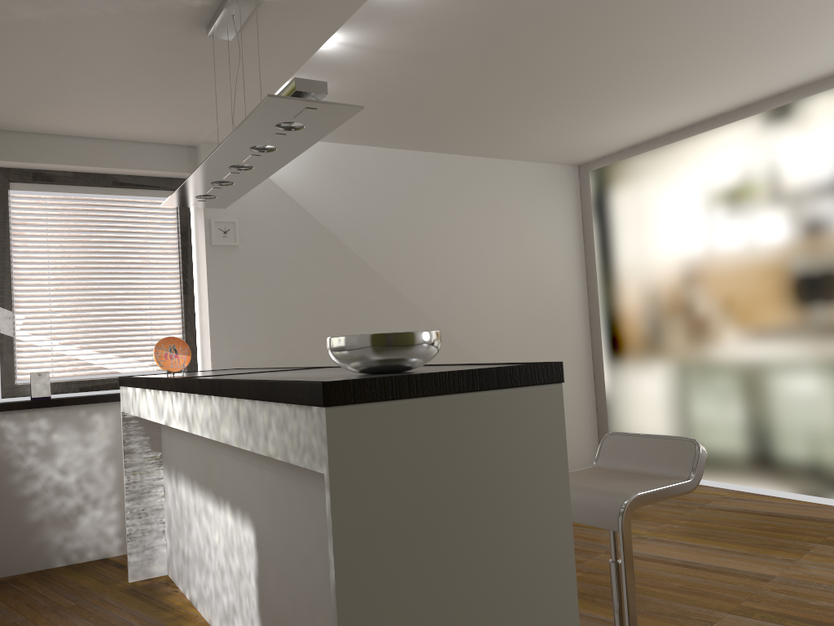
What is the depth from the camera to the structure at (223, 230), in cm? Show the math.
Edge pixels: (211, 232), (238, 232)
Real size across the view ≈ 18.3 cm
Apparent size = 238 − 211 = 27 px
Focal length ≈ 720 px
Distance = focal length × real size ÷ apparent size = 720 × 18.3 ÷ 27 = 488.0 cm
